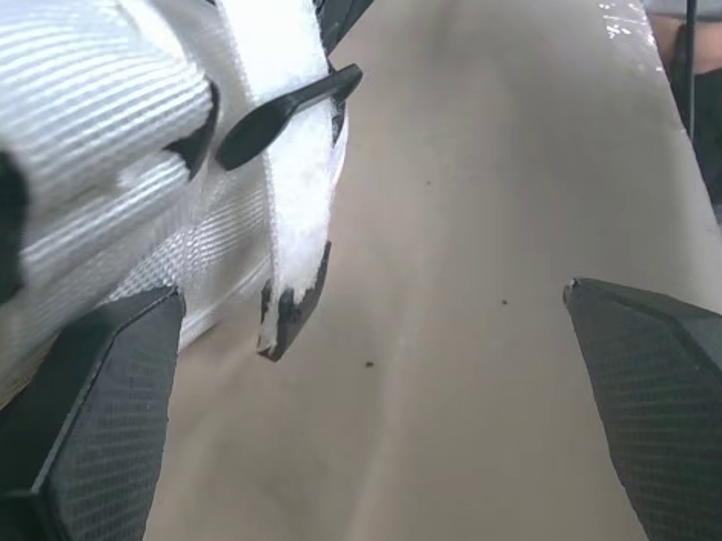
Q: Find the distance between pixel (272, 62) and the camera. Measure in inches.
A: 3.4 inches or so.
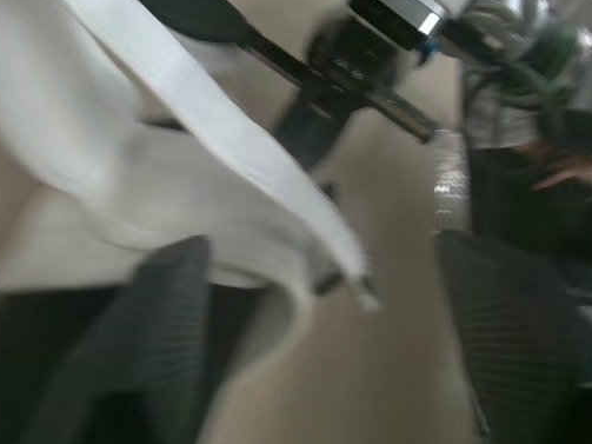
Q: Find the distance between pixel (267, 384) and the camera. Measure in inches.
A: 8.3 inches or so.
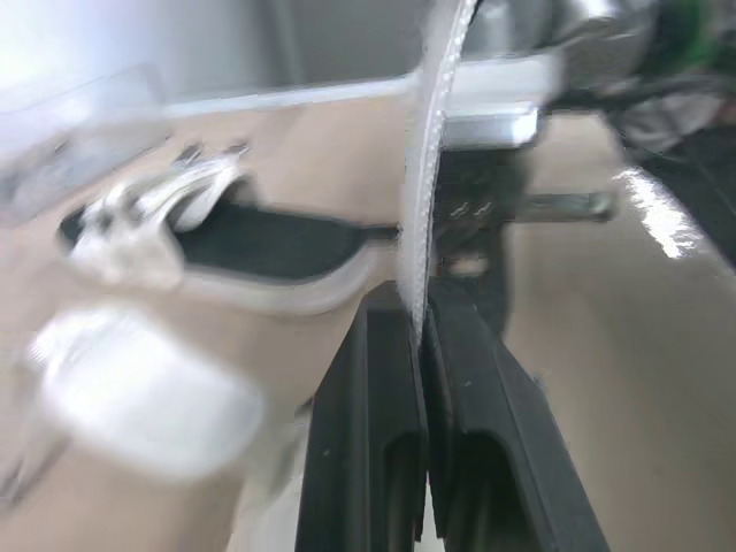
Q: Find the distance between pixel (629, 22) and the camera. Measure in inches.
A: 9.1 inches or so.
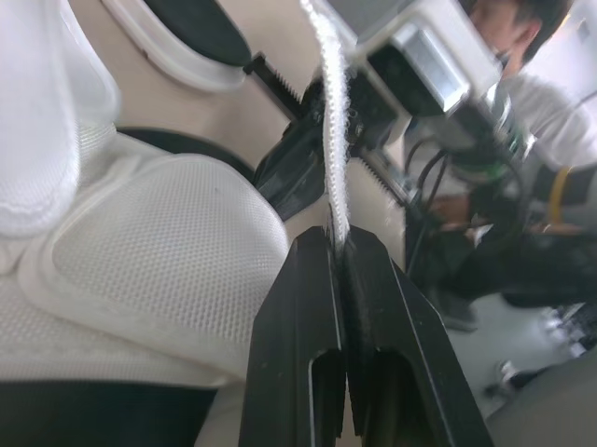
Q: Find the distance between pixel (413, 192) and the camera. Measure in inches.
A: 7.8 inches or so.
